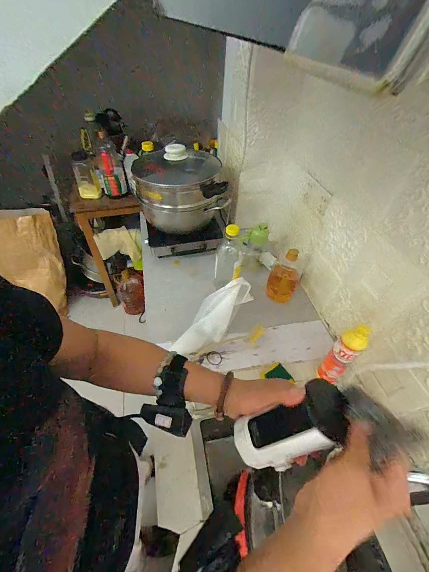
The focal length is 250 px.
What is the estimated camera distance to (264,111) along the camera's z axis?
0.803 metres

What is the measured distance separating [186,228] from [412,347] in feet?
2.384

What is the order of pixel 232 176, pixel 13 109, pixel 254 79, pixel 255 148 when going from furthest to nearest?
pixel 13 109 → pixel 232 176 → pixel 255 148 → pixel 254 79

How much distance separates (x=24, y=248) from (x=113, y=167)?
0.672 meters

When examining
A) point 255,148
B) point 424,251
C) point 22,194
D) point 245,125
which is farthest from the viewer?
point 22,194

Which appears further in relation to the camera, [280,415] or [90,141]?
[90,141]

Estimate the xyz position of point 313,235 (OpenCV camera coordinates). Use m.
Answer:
(0.327, -0.166, 0.832)

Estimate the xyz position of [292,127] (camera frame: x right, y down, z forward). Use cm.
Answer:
(26.6, -53.8, 85.9)

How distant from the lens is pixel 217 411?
0.335 m

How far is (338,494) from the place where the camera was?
22.1cm

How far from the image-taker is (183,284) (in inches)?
35.69

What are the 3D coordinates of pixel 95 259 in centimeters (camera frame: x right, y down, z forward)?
(-72.3, -15.9, 152.5)

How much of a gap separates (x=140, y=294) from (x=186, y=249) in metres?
0.784

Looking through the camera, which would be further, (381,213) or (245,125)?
(245,125)

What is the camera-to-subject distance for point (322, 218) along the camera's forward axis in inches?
30.76

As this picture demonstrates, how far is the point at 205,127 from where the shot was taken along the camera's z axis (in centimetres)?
127.5

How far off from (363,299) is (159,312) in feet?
1.979

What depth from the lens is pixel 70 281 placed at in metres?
1.630

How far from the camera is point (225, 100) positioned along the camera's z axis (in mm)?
1045

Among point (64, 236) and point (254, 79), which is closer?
point (254, 79)

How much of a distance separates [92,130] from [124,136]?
147mm

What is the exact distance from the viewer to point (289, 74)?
2.330 ft

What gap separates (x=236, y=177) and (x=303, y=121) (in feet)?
0.951
